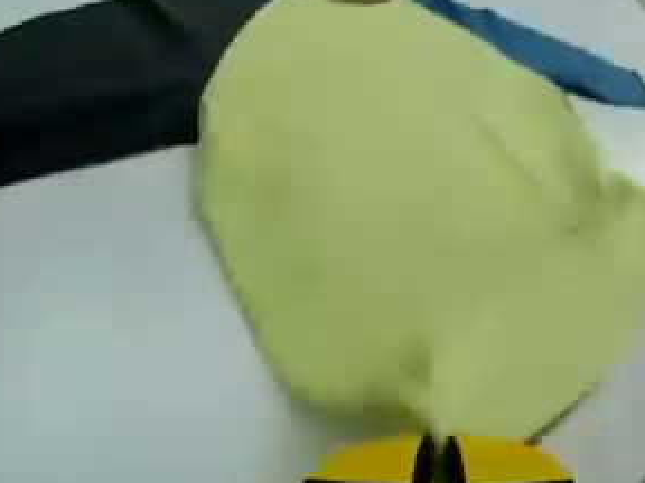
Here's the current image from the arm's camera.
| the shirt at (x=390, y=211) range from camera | 0.257 m |
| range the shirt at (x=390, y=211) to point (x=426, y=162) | 0.054 m |
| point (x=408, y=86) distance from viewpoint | 0.326 m |
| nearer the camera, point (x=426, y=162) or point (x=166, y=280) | Point (x=166, y=280) |
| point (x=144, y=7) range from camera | 0.274 m |
